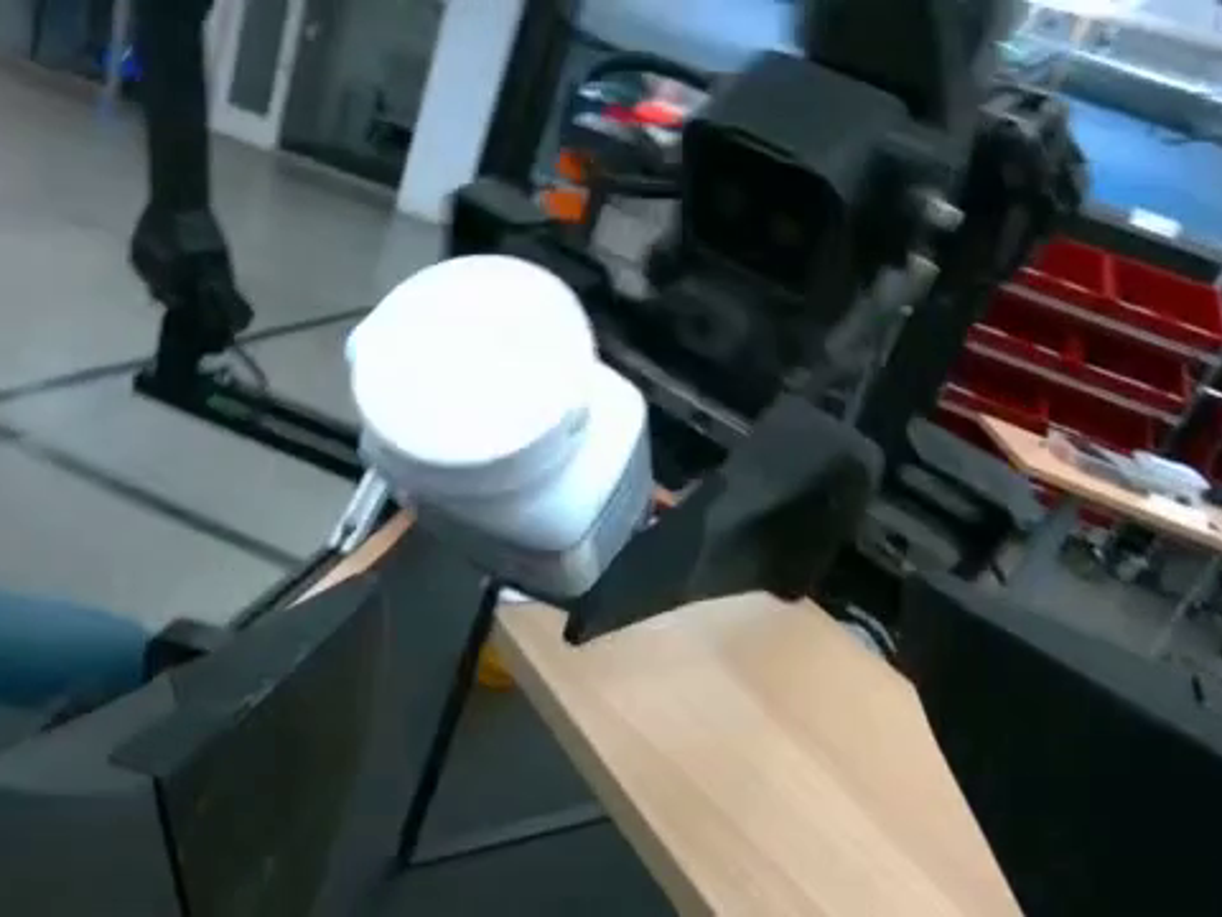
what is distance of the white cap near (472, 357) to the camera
132 mm.
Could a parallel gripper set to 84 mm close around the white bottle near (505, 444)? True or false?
True.
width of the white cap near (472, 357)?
38 mm.
